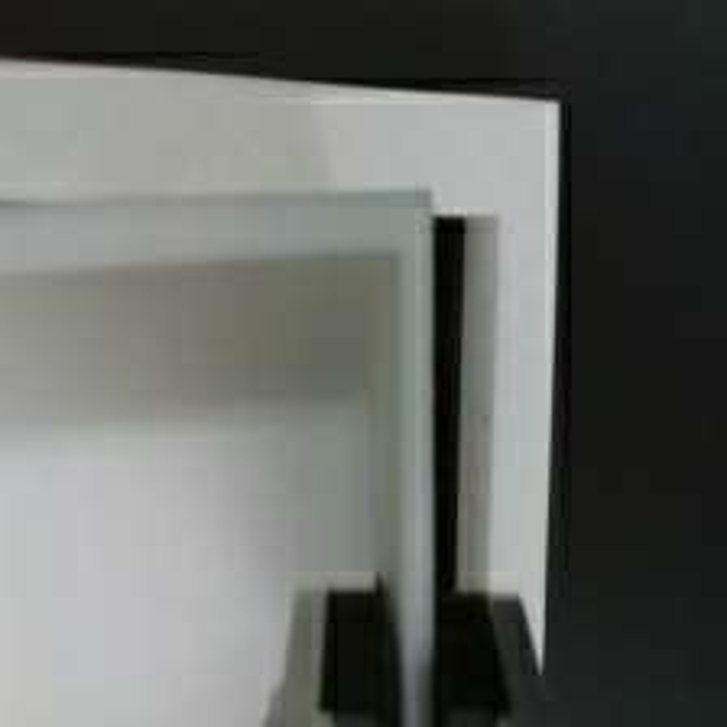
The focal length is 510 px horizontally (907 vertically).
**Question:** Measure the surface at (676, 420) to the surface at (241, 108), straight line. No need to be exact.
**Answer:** 18 cm

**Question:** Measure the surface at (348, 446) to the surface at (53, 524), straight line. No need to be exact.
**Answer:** 8 cm

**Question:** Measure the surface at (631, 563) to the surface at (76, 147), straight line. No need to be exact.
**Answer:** 22 cm

